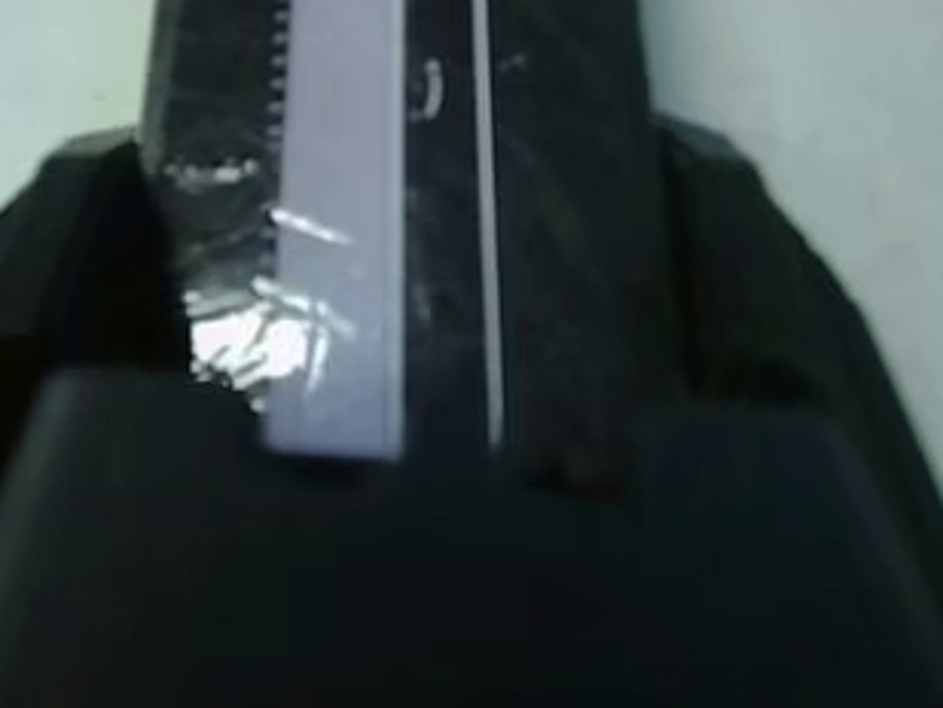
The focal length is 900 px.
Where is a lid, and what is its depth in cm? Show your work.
Location: (401, 41)
Edges: (141, 142), (644, 81)
Size in pixels = √((644 - 141)² + (142 - 81)²) = 507 px
Physical size ≈ 5.3 cm
Depth = focal length · physical size / size in pixels = 900 · 5.3 / 507 = 9.4 cm
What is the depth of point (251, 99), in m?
0.10
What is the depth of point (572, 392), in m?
0.08
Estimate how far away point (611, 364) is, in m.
0.08
